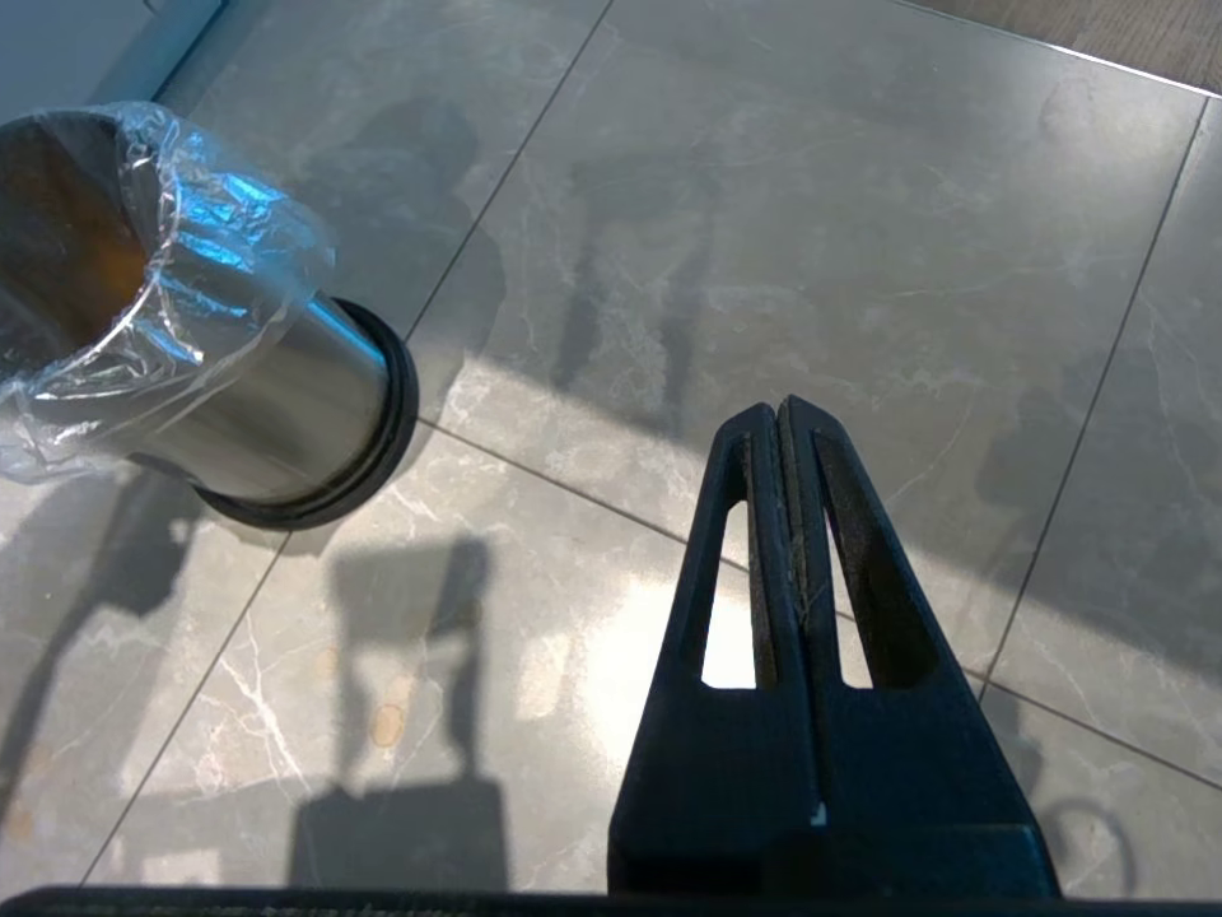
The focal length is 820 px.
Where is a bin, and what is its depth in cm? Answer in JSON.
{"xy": [124, 333], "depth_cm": 46.2}
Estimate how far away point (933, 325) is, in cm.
71.9
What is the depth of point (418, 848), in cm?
64.4
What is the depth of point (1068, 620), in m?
0.641
